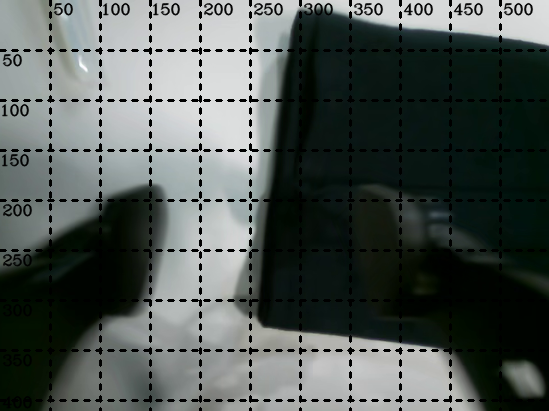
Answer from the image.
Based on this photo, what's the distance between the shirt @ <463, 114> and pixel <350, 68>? 6.7 cm
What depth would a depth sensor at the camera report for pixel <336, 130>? 16.5 cm
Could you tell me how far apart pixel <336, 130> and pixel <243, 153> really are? 5.7 cm
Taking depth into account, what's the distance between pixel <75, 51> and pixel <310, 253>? 18.3 cm
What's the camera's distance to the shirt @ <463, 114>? 17.5 cm
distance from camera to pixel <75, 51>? 18.0 cm
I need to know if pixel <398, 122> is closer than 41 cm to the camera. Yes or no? yes
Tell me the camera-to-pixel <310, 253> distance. 18.3 cm
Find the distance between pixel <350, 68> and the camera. 17.7 cm
